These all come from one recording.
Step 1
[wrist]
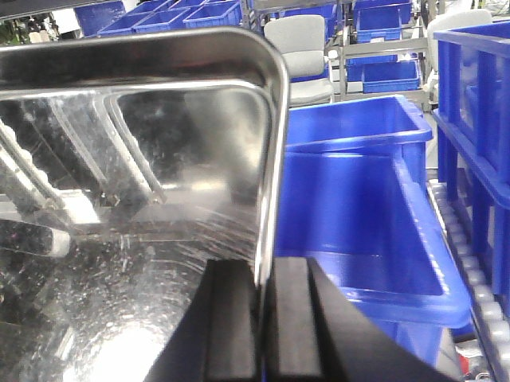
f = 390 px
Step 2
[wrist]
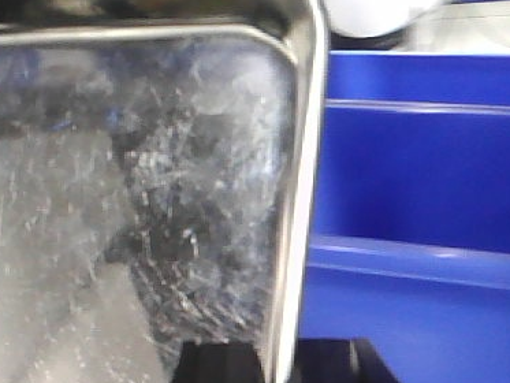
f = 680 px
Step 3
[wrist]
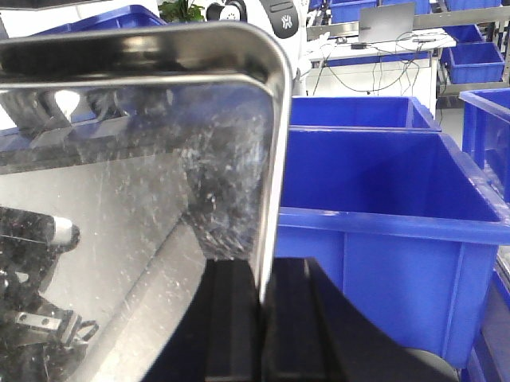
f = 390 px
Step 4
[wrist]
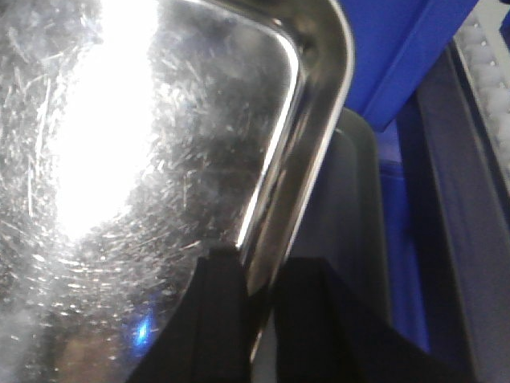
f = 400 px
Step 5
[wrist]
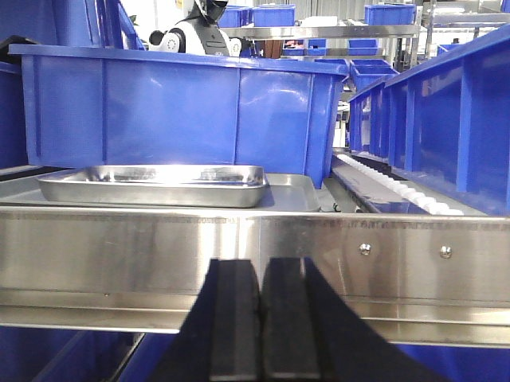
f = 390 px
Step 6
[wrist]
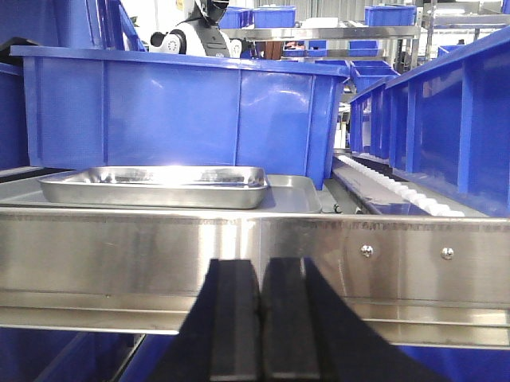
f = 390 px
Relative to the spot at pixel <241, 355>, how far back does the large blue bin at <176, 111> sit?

478 mm

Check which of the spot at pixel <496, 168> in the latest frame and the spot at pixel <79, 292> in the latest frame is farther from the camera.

the spot at pixel <496, 168> in the latest frame

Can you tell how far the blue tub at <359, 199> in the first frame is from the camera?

616 mm

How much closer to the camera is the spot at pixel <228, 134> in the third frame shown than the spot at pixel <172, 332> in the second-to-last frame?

154 mm

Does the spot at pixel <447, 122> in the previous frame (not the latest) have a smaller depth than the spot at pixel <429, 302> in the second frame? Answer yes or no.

no

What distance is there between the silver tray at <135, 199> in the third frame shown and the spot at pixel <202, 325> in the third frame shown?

99 mm

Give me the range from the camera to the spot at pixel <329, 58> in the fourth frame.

129 mm

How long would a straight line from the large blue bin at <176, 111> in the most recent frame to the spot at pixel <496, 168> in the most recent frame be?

394 mm

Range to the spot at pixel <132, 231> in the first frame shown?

216 mm

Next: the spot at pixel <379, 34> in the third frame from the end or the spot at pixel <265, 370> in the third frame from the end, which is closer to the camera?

the spot at pixel <265, 370> in the third frame from the end

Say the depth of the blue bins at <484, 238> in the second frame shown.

686 mm

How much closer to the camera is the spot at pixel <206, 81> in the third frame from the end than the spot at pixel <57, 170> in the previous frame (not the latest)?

448 mm

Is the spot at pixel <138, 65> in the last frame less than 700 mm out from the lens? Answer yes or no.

yes

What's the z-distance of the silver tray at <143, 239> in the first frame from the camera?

211 mm

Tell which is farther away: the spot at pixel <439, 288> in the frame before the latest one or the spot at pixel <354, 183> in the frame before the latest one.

the spot at pixel <354, 183> in the frame before the latest one

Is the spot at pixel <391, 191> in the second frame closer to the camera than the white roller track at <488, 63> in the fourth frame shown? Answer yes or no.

no

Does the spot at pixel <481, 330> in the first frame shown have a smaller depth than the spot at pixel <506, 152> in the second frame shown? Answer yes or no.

yes

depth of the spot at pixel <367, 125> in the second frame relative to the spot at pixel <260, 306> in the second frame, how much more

508 mm

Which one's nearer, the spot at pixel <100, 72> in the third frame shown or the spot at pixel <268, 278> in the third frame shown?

the spot at pixel <268, 278> in the third frame shown

